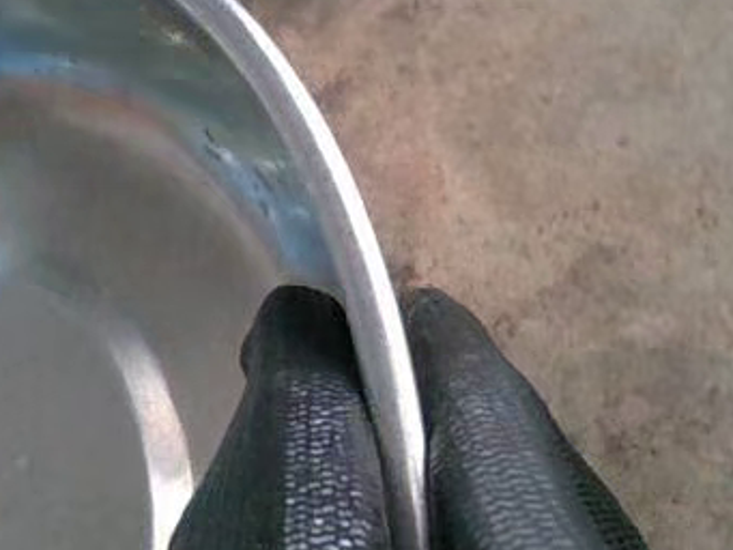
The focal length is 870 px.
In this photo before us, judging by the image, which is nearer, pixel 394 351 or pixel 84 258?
pixel 394 351

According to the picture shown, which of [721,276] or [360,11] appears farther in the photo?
[360,11]

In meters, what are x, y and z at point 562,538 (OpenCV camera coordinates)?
(0.013, 0.018, 0.063)

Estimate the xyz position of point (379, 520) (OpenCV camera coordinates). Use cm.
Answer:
(0.1, 1.8, 6.4)

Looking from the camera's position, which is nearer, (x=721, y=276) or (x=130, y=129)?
(x=721, y=276)

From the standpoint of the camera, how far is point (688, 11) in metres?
0.118

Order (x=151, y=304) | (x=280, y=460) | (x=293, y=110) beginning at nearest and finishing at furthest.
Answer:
1. (x=280, y=460)
2. (x=293, y=110)
3. (x=151, y=304)

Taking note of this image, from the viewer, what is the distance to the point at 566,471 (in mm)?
70

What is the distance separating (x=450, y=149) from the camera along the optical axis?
125 millimetres

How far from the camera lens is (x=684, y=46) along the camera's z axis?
116mm

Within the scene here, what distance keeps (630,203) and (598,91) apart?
1.7cm

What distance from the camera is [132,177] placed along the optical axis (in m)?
0.132

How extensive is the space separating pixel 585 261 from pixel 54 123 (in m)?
0.087

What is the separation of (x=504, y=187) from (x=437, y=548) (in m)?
0.063

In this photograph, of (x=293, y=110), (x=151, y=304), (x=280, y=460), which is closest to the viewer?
(x=280, y=460)

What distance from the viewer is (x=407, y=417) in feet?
0.243

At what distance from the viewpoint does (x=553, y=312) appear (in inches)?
4.37

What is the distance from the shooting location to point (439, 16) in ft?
0.440

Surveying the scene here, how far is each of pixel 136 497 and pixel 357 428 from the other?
0.197ft

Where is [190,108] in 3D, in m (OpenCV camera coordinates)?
(-0.026, -0.024, 0.124)

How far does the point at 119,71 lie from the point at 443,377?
78 millimetres

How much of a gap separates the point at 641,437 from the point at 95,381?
0.246 ft

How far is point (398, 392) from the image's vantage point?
0.245 feet
